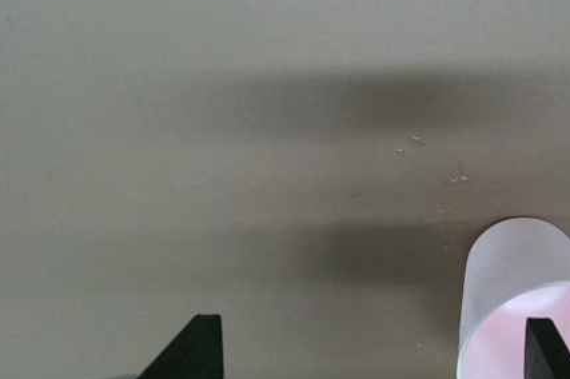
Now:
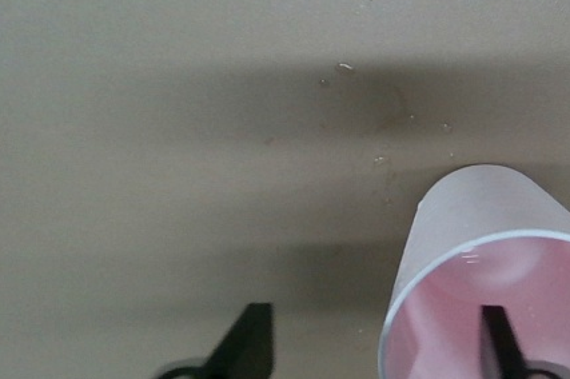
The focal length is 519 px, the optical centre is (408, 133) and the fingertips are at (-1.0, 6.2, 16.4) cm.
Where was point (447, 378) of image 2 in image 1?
out of view
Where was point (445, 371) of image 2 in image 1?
[494, 377]
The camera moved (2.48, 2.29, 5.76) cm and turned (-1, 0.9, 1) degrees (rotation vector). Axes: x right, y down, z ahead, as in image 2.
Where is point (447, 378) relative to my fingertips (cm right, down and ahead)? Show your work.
In image 1: out of view, so can't triangulate
Depth by eye ≈ 17.2 cm
Right of the camera = (x − centre x) × depth / focal length = (447 − 408) × 17.2 / 519 = 1.3 cm
Down from the camera = (y − centre y) × depth / focal length = (378 − 133) × 17.2 / 519 = 8.1 cm
From the fingertips = (right, down, depth) − fingertips = (1.3, 8.1, 17.2) − (-1.0, 6.2, 16.4) = (2.3, 1.9, 0.8) cm
If I closed now, would that point be between the fingertips? no
